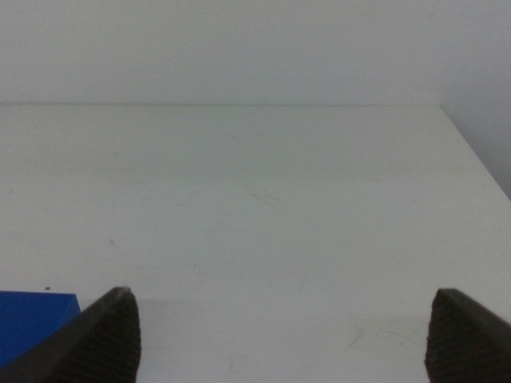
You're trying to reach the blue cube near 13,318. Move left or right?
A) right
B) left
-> B)
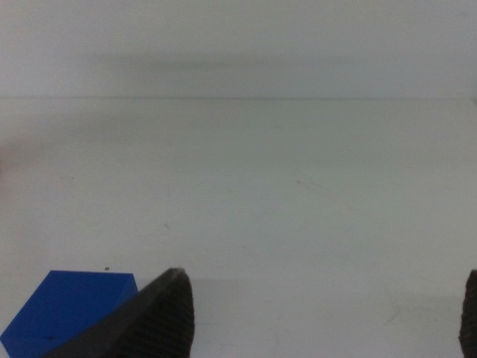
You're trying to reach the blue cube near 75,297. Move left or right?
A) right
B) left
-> B)
